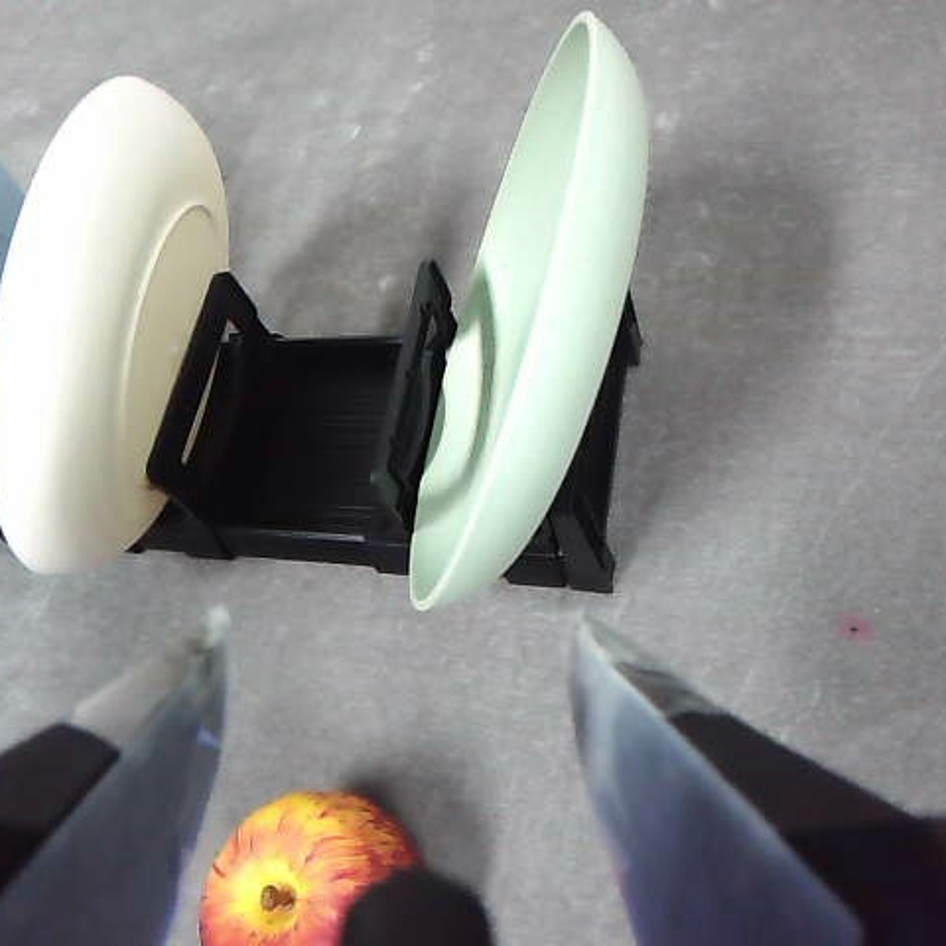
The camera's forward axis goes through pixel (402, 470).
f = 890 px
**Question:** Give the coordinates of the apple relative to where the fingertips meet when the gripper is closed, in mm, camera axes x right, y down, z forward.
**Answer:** (-35, 101, 145)

